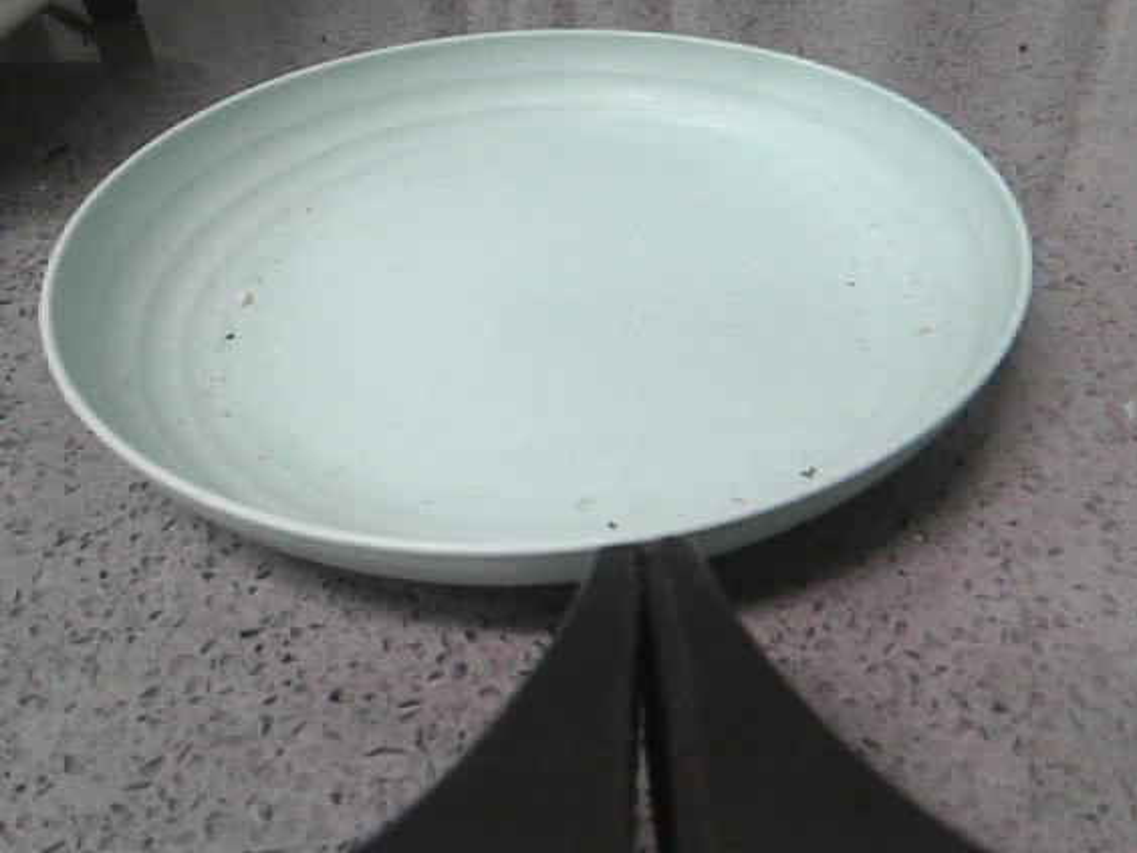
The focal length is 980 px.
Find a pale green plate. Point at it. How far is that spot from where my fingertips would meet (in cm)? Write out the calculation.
Where the fingertips would meet: pixel (658, 616), depth ~ 11.7 cm
Pale green plate: pixel (537, 287), depth ~ 23.4 cm
Ahead = object depth - fingertip depth = 23.4 - 11.7 = 11.7 cm
Right of the fingertips ~ -2.8 cm
Down from the fingertips ~ -4.6 cm
Total distance = sqrt(ahead**2 + right**2 + down**2) = sqrt(11.7**2 + (-2.8)**2 + (-4.6)**2) = 12.9 cm
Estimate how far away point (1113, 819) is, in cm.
13.7
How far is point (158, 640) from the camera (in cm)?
16.0
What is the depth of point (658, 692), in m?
0.085
